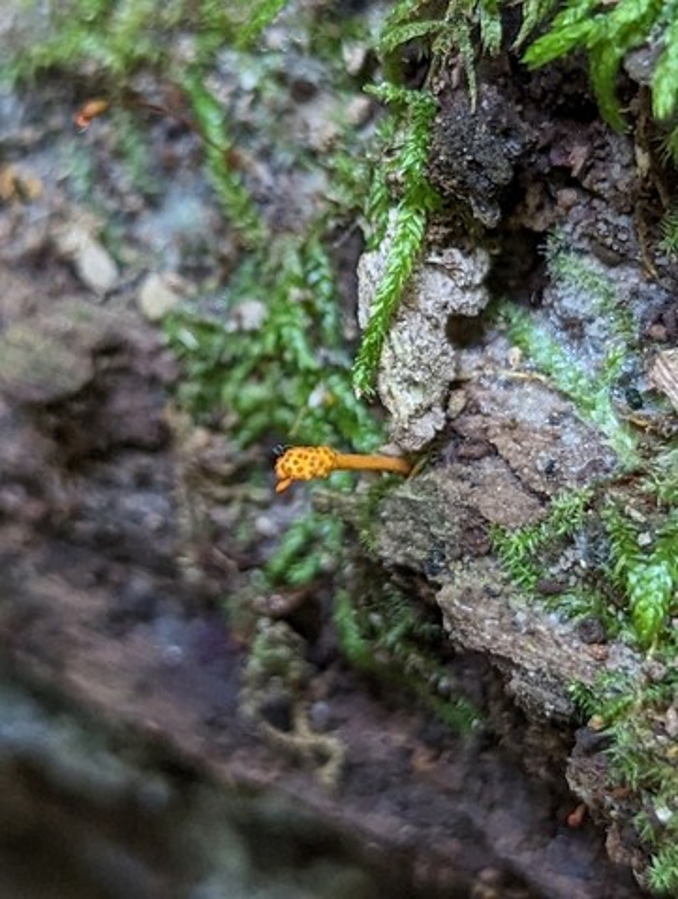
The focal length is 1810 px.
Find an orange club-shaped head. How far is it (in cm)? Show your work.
Location: (329, 464)
Opposite edges: (277, 466), (408, 462)
Size in the image = √((408 − 277)² + (466 − 462)²) = 131 px
True size ≈ 1.2 cm
Depth = focal length × true size ÷ size in the image = 1810 × 1.2 ÷ 131 = 16.6 cm
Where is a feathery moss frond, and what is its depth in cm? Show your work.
Location: (402, 224)
Opposite edges: (369, 393), (421, 92)
Size in the image = √((421 − 369)² + (393 − 92)²) = 305 px
True size ≈ 2.8 cm
Depth = focal length × true size ÷ size in the image = 1810 × 2.8 ÷ 305 = 16.6 cm
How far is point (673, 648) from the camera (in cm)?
15.2
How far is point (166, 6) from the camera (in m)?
0.190
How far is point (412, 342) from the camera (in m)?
0.167
